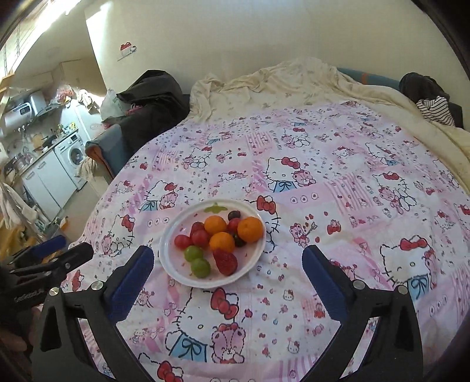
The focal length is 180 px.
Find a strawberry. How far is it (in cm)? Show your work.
Pixel: (226, 260)
Edges: (216, 265), (235, 256)
Apparent size = sqrt((235 - 216)^2 + (265 - 256)^2) = 21 px
Physical size: about 3.2 cm
Distance from the camera = focal length * physical size / apparent size = 180 * 3.2 / 21 = 27.4 cm
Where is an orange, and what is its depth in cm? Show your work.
Pixel: (250, 230)
Edges: (238, 235), (262, 223)
Apparent size = sqrt((262 - 238)^2 + (235 - 223)^2) = 27 px
Physical size: about 4.4 cm
Distance from the camera = focal length * physical size / apparent size = 180 * 4.4 / 27 = 29.3 cm
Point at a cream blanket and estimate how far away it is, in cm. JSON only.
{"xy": [297, 83], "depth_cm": 108.6}
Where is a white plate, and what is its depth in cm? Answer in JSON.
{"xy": [176, 267], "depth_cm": 29.3}
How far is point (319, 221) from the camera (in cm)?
29.0
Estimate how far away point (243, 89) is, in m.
1.182
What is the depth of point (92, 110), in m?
2.210
